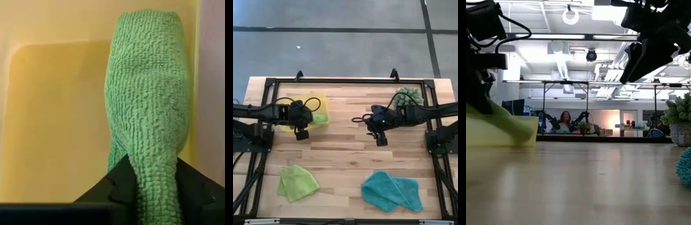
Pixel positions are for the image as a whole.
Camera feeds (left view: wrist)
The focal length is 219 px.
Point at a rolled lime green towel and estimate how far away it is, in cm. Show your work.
Location: (148, 88)
Opposite edges: (109, 125), (188, 125)
Apparent size = 188 - 109 = 79 px
Physical size ≈ 3.5 cm
Distance from the camera = focal length * physical size / apparent size = 219 * 3.5 / 79 = 9.7 cm
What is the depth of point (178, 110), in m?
0.091
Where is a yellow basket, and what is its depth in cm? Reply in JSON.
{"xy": [51, 121], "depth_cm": 18.4}
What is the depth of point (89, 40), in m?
0.183
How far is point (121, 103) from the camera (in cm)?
9.3
